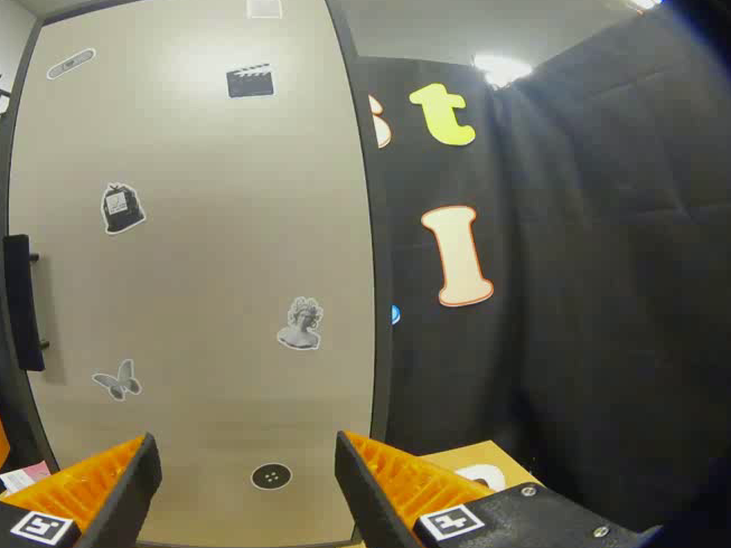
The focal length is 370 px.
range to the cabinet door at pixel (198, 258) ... 11.5 inches
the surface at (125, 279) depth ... 10.8 inches
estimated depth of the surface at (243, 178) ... 11.8 inches
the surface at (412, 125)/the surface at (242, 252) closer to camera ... the surface at (242, 252)
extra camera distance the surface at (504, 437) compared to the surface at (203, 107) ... 19.9 inches
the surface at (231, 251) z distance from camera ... 11.8 inches
